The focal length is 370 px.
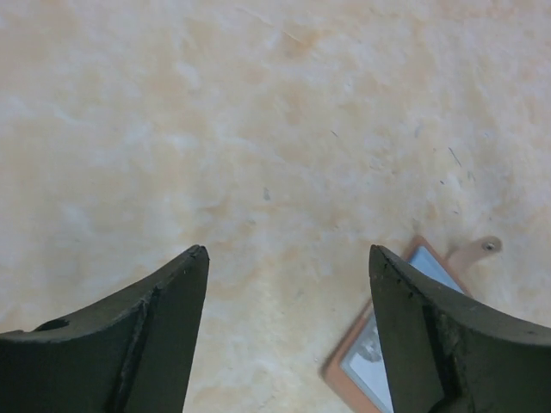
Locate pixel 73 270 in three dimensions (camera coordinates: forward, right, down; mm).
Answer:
(235, -126, 40)

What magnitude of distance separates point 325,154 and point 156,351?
25.8 centimetres

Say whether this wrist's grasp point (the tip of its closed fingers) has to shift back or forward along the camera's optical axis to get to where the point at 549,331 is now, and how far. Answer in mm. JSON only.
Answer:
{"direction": "back", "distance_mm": 80}

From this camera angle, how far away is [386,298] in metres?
0.12

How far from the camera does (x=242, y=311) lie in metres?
0.27

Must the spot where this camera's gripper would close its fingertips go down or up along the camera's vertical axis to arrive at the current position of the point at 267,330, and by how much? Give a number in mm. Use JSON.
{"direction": "down", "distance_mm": 73}

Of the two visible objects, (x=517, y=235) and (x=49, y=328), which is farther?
(x=517, y=235)

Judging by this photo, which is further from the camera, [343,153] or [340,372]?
[343,153]

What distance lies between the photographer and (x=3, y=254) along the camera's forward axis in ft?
0.73

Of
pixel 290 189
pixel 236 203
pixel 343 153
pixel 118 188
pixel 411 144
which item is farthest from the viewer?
pixel 411 144

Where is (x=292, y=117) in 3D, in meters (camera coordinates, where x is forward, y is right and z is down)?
(0.321, 0.015, -0.077)

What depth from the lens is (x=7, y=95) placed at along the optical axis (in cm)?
24.0

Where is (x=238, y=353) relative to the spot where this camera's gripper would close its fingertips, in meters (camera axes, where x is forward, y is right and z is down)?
(0.116, -0.031, 0.085)

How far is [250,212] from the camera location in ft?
0.95

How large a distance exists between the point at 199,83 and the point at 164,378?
24.2cm

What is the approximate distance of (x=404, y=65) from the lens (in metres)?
0.39

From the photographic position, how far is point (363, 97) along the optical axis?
35.7 centimetres

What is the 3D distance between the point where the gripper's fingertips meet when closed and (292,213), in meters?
0.15

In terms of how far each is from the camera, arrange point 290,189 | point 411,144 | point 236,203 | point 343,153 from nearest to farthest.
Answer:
point 236,203
point 290,189
point 343,153
point 411,144

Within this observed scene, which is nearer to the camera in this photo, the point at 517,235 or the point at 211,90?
the point at 211,90

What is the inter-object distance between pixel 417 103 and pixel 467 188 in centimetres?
10.6

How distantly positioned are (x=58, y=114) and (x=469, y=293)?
384 millimetres

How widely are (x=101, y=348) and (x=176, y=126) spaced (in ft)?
0.77

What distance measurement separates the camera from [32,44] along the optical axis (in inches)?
9.89

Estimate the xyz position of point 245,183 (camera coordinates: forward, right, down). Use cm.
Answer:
(29.2, -2.3, -1.8)

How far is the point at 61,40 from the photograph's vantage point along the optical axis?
25.9 centimetres

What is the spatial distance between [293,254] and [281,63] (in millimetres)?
168
